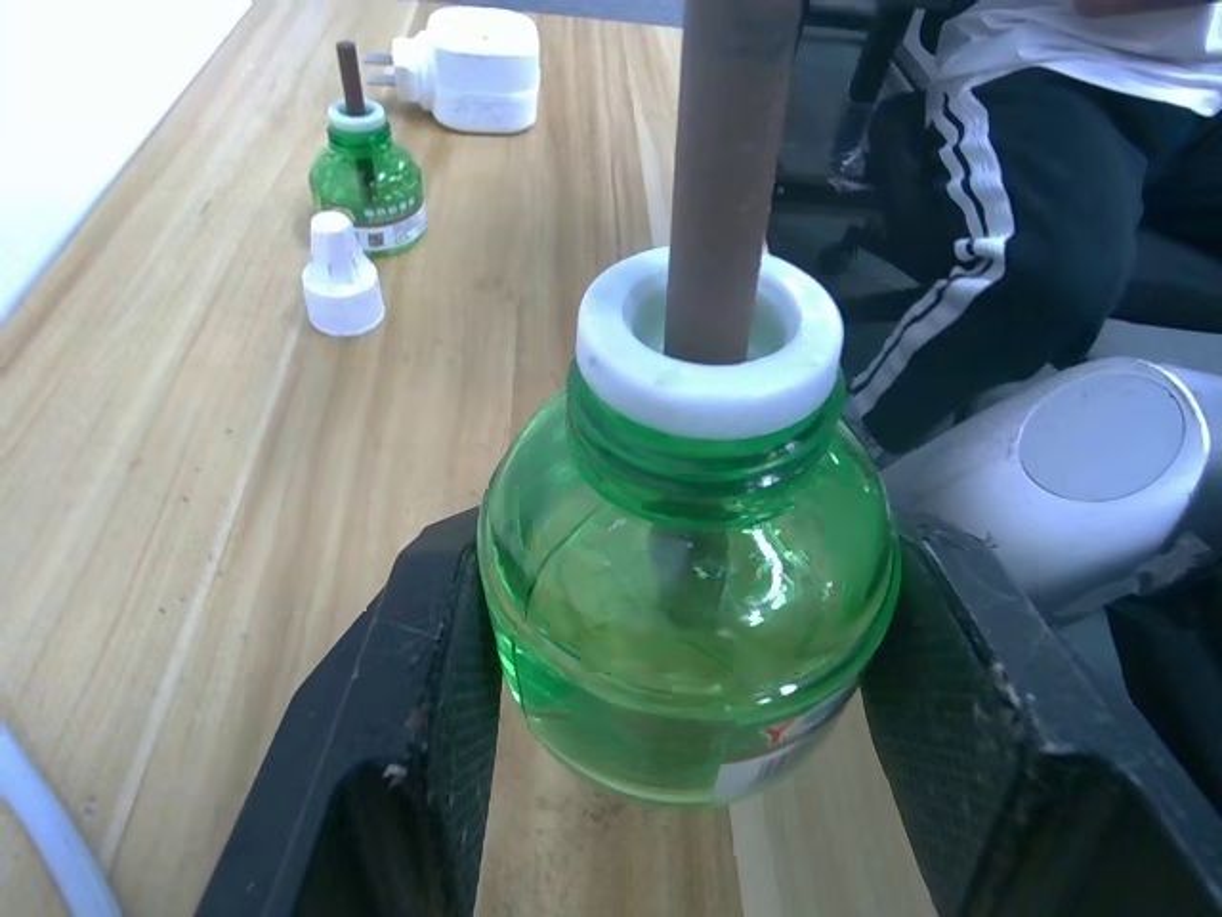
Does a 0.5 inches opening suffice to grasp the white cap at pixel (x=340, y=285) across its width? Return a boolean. False
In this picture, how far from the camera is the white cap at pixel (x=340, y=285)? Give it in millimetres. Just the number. 243
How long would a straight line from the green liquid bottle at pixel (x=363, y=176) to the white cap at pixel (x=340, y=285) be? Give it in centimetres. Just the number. 5.2
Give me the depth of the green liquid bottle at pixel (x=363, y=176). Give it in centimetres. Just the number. 26.9
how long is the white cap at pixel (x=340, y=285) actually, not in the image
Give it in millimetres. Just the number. 39
